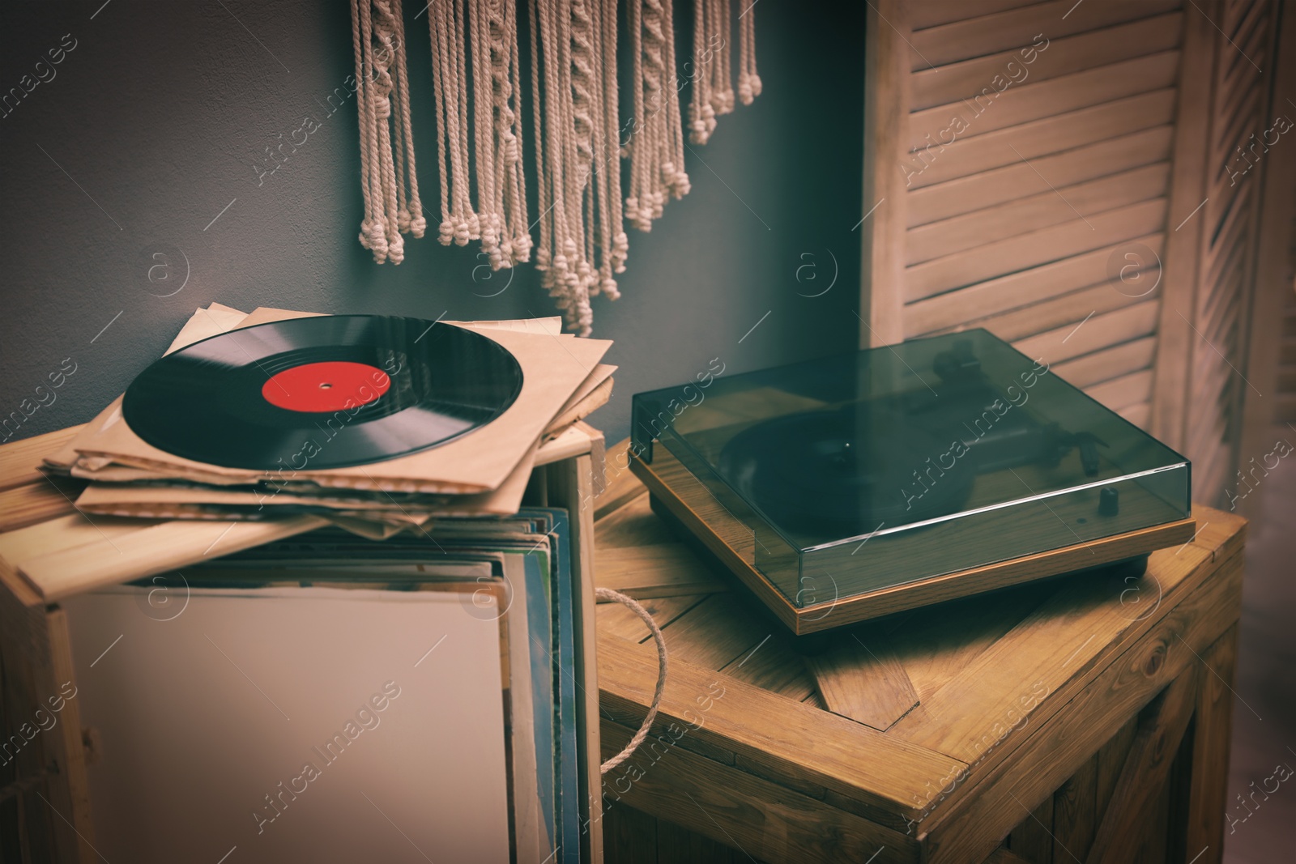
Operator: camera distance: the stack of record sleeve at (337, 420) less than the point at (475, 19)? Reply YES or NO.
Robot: YES
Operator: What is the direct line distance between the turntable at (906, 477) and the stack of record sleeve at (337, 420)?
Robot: 0.55 m
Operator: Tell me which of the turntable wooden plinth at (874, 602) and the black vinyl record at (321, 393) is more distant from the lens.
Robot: the turntable wooden plinth
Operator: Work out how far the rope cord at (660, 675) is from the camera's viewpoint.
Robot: 1.28 m
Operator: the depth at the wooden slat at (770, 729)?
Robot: 1.26 m
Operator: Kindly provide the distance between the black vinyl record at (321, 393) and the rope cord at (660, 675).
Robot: 0.38 m
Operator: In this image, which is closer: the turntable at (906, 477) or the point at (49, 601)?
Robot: the point at (49, 601)
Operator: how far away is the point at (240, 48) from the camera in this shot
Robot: 1.29 m
